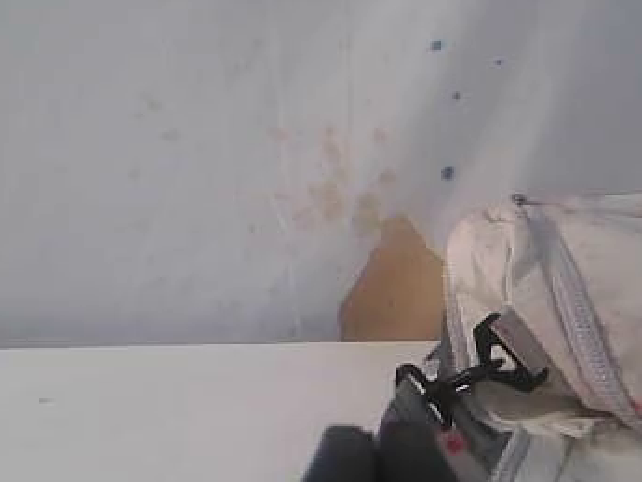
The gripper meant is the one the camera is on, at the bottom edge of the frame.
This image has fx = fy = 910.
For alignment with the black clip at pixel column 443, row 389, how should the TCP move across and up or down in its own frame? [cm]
Move the gripper 4.6 cm to the right and 21.3 cm down.
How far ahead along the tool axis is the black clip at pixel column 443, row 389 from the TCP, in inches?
Roughly 15.3 in ahead of the tips.
